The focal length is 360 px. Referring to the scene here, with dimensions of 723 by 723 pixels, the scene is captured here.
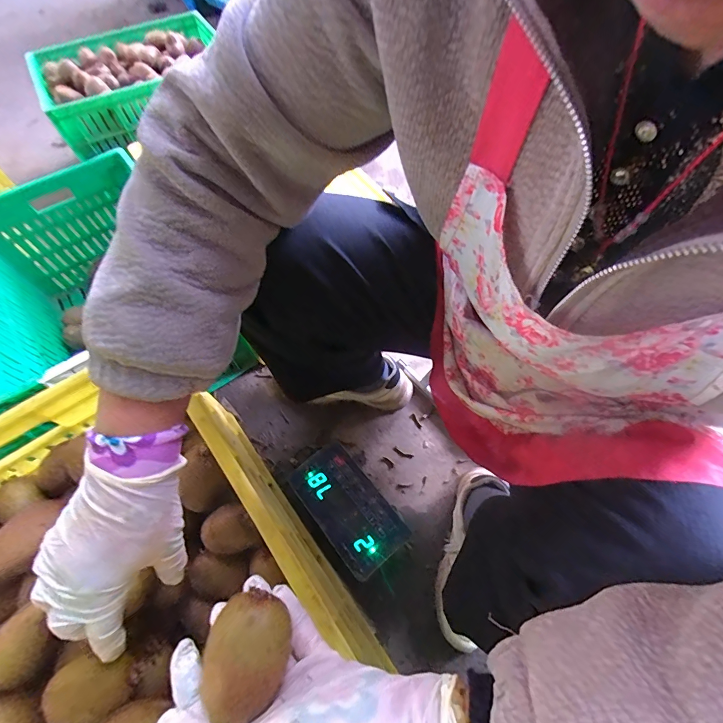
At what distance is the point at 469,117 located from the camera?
0.667 feet

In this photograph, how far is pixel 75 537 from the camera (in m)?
0.252

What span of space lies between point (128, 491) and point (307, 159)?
0.254m

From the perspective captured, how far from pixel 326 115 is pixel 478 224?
117 millimetres

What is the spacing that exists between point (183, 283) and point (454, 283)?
0.264 meters

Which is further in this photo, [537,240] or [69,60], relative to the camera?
[69,60]

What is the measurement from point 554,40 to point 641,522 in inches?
10.60

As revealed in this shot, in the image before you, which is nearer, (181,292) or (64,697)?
(181,292)

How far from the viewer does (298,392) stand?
0.550m

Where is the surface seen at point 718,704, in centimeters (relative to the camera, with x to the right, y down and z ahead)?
(12.4, 12.0, 12.7)

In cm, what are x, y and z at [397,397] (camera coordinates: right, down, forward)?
(7.1, 7.0, 71.7)

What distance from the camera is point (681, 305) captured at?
0.624 feet

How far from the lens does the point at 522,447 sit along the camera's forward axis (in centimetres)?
34.9

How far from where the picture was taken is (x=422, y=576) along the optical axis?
60.2cm

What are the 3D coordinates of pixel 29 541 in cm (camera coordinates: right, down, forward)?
(-30.2, 16.4, 33.2)

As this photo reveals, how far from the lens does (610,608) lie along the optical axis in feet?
0.545

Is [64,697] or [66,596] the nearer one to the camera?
[66,596]

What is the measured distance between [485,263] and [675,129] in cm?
11.1

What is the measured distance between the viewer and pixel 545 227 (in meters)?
0.194

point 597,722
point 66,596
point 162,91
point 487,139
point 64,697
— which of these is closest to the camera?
point 597,722

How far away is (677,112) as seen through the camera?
5.88 inches

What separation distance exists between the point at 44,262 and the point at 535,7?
1.062m

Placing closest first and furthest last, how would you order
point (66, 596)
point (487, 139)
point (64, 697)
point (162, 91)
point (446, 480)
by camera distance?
point (487, 139), point (162, 91), point (66, 596), point (64, 697), point (446, 480)
